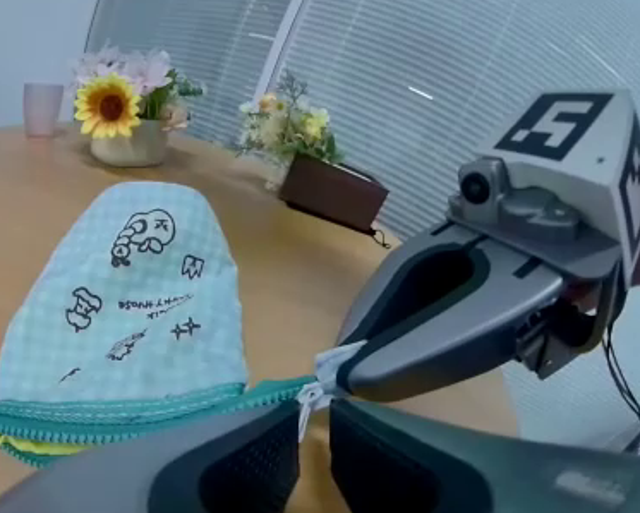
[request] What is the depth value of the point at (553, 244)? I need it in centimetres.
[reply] About 9.1 cm
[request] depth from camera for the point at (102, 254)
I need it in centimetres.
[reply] About 13.0 cm
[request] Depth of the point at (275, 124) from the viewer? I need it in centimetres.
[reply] About 40.1 cm
